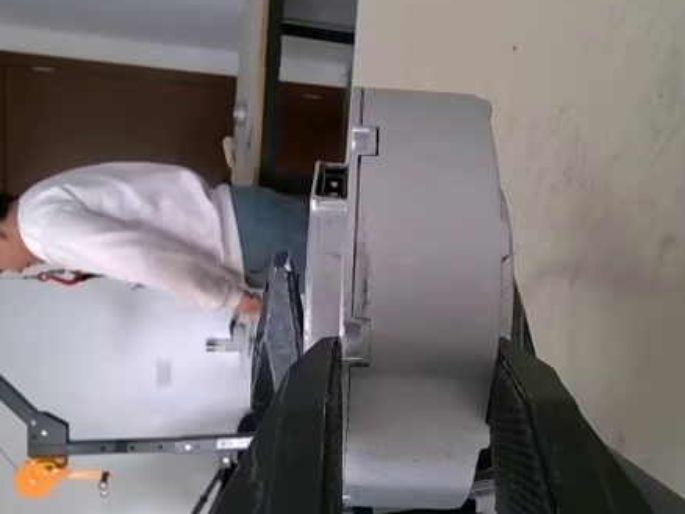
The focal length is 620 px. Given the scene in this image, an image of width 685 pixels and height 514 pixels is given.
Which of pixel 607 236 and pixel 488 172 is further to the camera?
pixel 607 236

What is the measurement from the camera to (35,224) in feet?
3.98

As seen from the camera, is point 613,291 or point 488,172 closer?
point 488,172

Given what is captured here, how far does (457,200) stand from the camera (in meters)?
0.09

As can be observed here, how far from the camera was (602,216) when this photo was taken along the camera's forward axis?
0.25 m

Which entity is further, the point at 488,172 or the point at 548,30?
the point at 548,30

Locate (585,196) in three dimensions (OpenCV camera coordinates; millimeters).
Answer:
(103, -26, 264)

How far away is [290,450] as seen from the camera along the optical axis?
0.231 feet

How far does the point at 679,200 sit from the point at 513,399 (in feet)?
0.55

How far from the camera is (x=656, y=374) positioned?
223 mm

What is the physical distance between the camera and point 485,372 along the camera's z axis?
8.9 cm

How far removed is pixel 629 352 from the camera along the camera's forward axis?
23.6 centimetres

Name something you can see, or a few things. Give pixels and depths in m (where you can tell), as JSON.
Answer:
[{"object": "housing", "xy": [416, 316], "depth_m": 0.089}, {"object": "dark brown door", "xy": [118, 103]}]

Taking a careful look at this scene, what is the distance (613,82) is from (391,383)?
0.20 m

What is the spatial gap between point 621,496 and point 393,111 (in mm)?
67

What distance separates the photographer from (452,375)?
0.09 m

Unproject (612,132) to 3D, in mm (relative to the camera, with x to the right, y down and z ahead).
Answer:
(107, -50, 247)

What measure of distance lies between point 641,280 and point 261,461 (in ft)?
0.66
